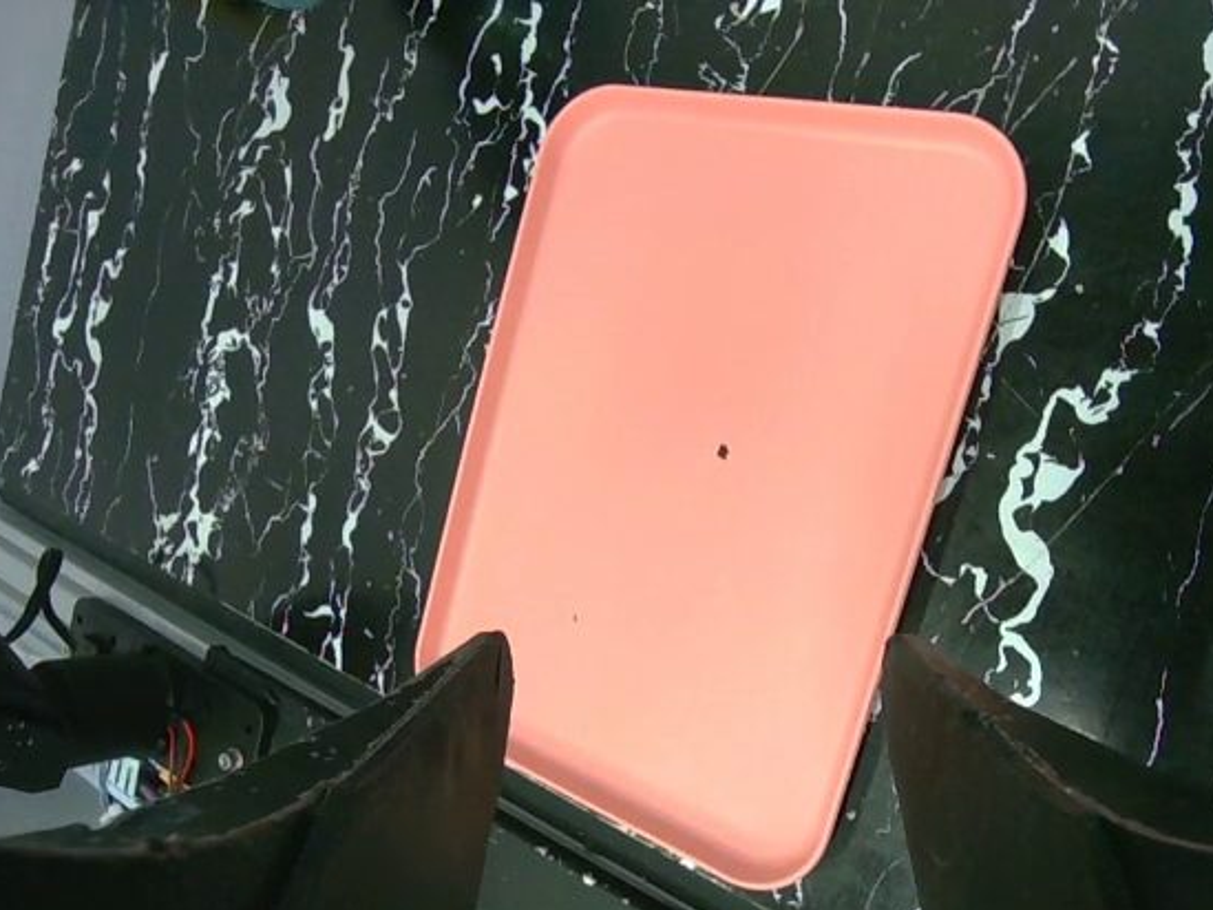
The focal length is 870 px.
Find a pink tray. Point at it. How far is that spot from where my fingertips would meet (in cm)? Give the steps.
Where the fingertips would meet: at (694, 652), depth ≈ 14.9 cm
Pink tray: at (752, 288), depth ≈ 35.8 cm
Ahead = object depth − fingertip depth = 35.8 − 14.9 = 20.9 cm
Right of the fingertips ≈ 2.1 cm
Down from the fingertips ≈ -12.3 cm
Distance = √(ahead² + right² + down²) = √(20.9² + 2.1² + (-12.3)²) = 24.3 cm
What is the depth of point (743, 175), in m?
0.360
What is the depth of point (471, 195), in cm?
43.0
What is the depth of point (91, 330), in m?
0.579
